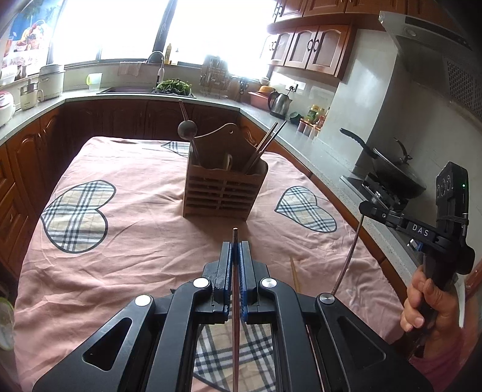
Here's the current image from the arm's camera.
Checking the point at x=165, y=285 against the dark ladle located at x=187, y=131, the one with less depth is the point at x=165, y=285.
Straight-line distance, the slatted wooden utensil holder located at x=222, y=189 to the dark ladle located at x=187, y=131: 13cm.
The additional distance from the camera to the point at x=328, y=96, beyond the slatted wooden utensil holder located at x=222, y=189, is 88cm.
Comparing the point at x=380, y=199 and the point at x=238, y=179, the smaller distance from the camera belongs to the point at x=238, y=179.
